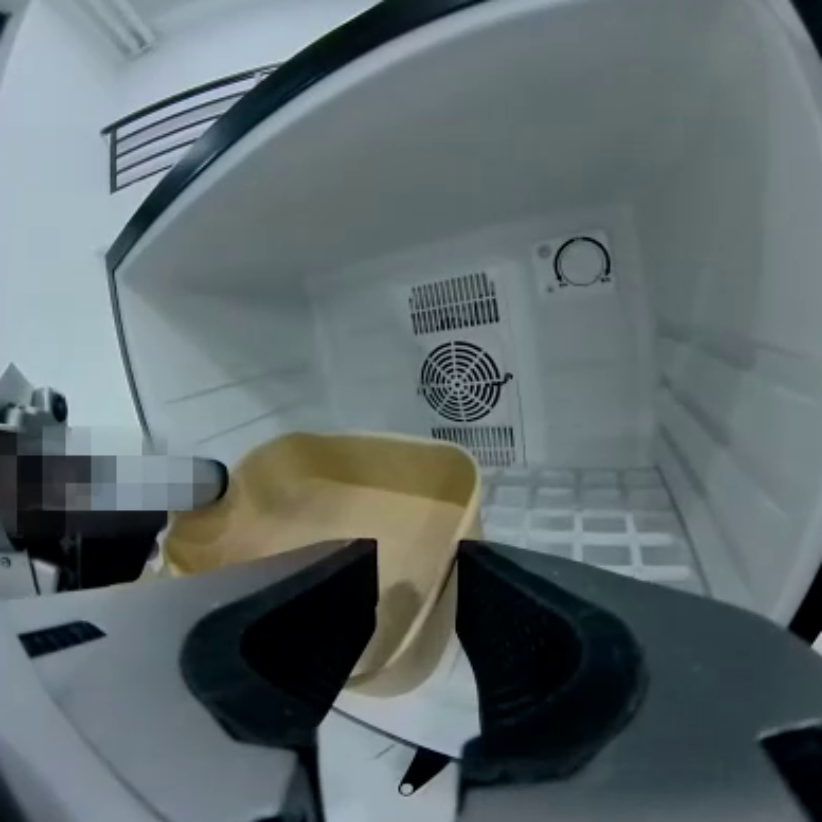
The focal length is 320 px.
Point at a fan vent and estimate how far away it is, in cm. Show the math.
Pixel: (460, 376)
Edges: (432, 352), (490, 411)
Span in pixels = √((490 - 432)² + (411 - 352)²) = 83 px
Real span ≈ 8.0 cm
Distance from the camera = focal length · real span / span in pixels = 320 · 8.0 / 83 = 30.8 cm
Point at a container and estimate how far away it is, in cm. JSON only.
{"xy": [340, 492], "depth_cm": 17.9}
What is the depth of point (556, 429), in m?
0.285
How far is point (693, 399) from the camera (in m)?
0.151
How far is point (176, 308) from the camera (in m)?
0.229
